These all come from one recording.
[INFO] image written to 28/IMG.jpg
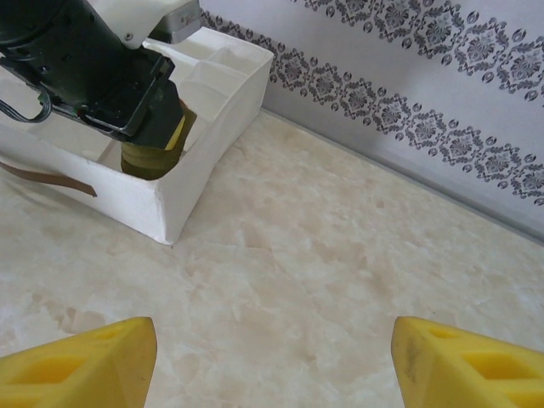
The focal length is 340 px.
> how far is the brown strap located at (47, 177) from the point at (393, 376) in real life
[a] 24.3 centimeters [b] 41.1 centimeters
b
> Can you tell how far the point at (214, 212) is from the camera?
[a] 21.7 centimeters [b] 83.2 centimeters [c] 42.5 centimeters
c
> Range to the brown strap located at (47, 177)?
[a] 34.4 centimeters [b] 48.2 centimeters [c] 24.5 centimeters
a
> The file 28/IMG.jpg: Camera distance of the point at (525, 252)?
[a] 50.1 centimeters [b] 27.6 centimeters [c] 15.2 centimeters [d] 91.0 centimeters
a
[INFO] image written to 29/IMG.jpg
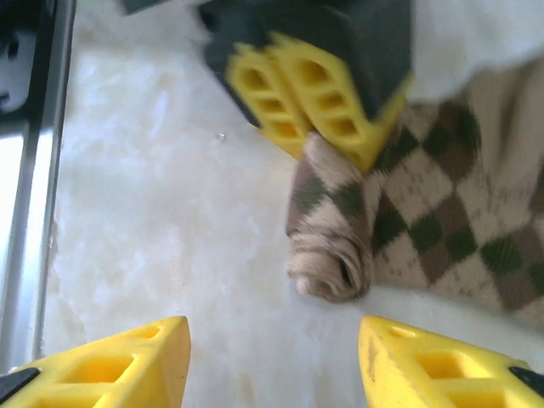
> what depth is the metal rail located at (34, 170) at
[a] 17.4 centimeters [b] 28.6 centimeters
a
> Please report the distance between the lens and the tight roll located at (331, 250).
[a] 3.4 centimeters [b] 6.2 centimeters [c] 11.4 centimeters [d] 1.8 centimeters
c
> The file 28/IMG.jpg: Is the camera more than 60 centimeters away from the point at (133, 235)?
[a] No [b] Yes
a
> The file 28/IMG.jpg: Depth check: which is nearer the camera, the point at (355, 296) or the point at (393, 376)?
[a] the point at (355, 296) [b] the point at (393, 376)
b
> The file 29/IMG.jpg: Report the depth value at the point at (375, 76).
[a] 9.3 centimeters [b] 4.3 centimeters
a
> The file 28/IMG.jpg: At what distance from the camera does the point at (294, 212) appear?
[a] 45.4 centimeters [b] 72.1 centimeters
a
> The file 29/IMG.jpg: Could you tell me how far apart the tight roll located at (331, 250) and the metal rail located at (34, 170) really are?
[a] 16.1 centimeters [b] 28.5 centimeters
a
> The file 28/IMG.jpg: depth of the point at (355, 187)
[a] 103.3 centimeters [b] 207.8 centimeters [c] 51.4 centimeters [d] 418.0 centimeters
c
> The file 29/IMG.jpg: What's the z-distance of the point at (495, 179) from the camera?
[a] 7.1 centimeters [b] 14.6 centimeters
b
